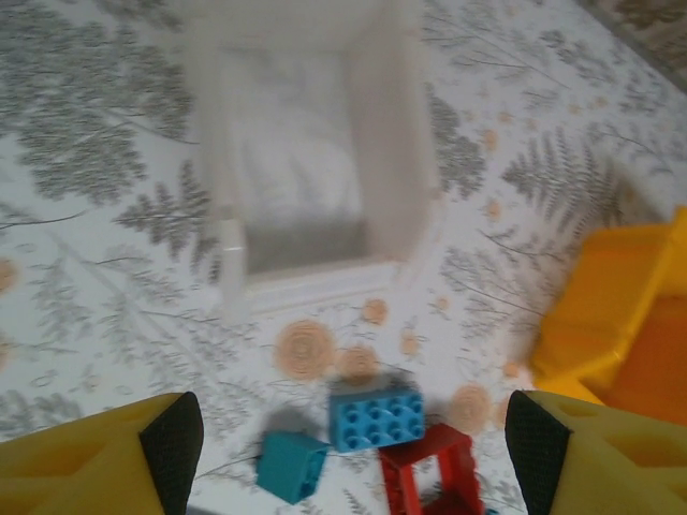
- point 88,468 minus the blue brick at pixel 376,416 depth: -21 cm
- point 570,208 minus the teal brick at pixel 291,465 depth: 14 cm
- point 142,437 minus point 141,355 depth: -17 cm
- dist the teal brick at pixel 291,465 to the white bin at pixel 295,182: 17 cm
